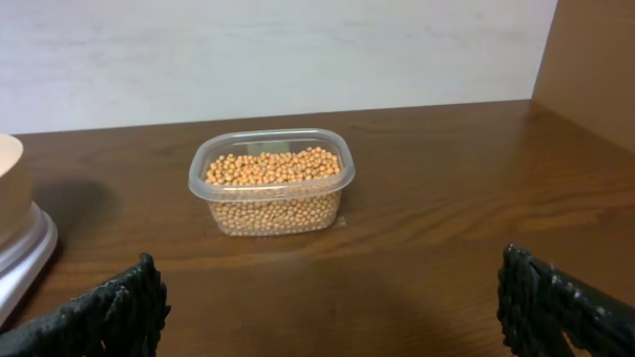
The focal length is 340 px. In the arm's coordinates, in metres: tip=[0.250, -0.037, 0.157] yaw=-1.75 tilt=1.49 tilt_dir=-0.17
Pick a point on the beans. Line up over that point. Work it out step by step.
Beans: pixel (271, 168)
Spot straight below the gripper: below the image
Offset right in the image ≈ -0.060 m
Offset up in the image ≈ 0.251 m
Image right, in the arm's axes = (cos(yaw), sin(yaw)) = (cos(-1.75), sin(-1.75)) = (-0.178, -0.984)
Image up, in the arm's axes = (-sin(yaw), cos(yaw)) = (0.984, -0.178)
Move = offset right × image right + offset up × image up = -0.060 × (-0.178, -0.984) + 0.251 × (0.984, -0.178) = (0.258, 0.014) m
Target = tip + move = (0.250, -0.037) + (0.258, 0.014) = (0.508, -0.023) m
Distance to move = √(0.258² + 0.014²) = 0.258 m
Lined up already (within 0.02 m)? 0.258 ≥ 0.02, so no
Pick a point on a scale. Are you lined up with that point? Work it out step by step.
Scale: pixel (16, 257)
Spot straight below the gripper: below the image
Offset right in the image ≈ -0.262 m
Offset up in the image ≈ 0.143 m
Image right, in the arm's axes = (cos(yaw), sin(yaw)) = (cos(-1.75), sin(-1.75)) = (-0.178, -0.984)
Image up, in the arm's axes = (-sin(yaw), cos(yaw)) = (0.984, -0.178)
Move = offset right × image right + offset up × image up = -0.262 × (-0.178, -0.984) + 0.143 × (0.984, -0.178) = (0.187, 0.232) m
Target = tip + move = (0.250, -0.037) + (0.187, 0.232) = (0.437, 0.195) m
Distance to move = √(0.187² + 0.232²) = 0.298 m
Lined up (within 0.02 m)? 0.298 ≥ 0.02, so no
